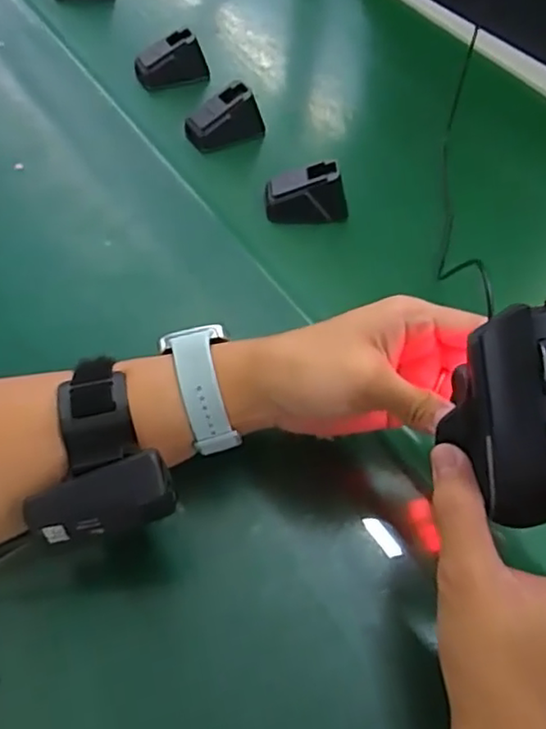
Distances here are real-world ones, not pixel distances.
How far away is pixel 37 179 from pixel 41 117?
0.302ft

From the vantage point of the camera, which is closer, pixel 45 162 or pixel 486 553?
pixel 486 553

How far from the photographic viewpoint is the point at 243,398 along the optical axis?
1.172ft

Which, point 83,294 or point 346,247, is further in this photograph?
point 346,247

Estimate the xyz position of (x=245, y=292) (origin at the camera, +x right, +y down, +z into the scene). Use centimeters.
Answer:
(-2.0, -5.6, 50.8)

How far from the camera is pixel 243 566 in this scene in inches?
14.76

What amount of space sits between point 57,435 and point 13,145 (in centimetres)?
36.1

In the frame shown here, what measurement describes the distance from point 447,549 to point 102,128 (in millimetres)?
501

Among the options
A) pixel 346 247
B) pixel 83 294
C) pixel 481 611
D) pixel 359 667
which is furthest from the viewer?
pixel 346 247

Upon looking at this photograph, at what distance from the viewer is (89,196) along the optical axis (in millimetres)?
555

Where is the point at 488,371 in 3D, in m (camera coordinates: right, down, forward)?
(0.089, 0.003, 0.261)

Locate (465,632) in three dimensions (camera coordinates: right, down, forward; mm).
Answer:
(80, 110, 265)

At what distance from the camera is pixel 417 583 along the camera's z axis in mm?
383

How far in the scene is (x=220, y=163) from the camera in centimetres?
59.6

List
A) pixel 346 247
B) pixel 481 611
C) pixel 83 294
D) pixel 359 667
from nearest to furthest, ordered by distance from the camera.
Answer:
pixel 481 611
pixel 359 667
pixel 83 294
pixel 346 247

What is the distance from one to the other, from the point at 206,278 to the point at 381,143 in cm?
26.0

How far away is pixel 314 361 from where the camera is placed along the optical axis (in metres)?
0.332

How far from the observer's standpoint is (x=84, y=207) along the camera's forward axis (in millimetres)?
547

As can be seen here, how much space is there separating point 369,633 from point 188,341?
18.7cm

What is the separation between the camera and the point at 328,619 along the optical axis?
35.5cm

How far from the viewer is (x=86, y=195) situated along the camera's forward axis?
556 millimetres

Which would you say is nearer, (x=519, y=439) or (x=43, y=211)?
(x=519, y=439)

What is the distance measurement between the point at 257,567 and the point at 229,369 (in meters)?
0.114
